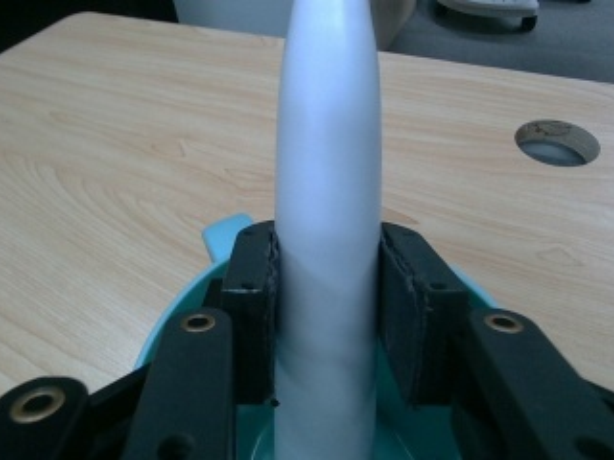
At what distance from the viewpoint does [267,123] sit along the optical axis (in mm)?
317

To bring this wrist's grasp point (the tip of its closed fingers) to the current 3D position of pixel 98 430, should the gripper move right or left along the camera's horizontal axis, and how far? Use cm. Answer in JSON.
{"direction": "left", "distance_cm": 3.5}

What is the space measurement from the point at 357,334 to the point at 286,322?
0.051ft

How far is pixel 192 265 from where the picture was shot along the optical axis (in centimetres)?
23.3

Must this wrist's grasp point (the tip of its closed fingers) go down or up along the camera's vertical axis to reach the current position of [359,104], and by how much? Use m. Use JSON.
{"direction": "up", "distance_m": 0.032}

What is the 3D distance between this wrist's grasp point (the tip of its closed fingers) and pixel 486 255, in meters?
0.143

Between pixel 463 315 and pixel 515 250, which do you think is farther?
pixel 515 250

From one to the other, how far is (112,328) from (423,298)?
0.187m

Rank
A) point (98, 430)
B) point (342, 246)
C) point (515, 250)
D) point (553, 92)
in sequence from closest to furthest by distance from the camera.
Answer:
point (98, 430), point (342, 246), point (515, 250), point (553, 92)

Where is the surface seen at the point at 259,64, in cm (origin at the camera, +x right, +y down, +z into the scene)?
(-4.3, -15.2, 37.9)

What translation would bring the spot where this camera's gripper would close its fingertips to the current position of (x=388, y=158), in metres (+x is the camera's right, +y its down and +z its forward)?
(0.050, -0.054, 0.168)

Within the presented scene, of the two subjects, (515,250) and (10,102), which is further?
(10,102)

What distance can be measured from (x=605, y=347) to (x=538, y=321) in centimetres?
2.7

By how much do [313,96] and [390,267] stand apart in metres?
0.039

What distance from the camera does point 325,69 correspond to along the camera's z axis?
0.278 ft

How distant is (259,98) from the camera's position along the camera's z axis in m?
0.340

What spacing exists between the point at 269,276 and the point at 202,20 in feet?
5.048

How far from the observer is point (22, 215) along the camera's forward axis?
27.2 cm

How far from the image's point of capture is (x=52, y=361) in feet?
0.658

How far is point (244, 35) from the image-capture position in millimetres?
422

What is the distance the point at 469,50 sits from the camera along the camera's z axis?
4.823ft

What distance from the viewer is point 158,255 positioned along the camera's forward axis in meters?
0.240

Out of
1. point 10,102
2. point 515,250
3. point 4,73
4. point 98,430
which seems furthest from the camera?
point 4,73

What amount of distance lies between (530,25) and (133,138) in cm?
168.6

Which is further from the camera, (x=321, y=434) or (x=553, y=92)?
(x=553, y=92)

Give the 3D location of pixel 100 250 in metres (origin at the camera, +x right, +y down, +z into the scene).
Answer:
(-0.125, 0.012, 0.246)

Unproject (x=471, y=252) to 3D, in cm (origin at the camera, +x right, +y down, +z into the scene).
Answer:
(8.7, 1.2, 22.6)
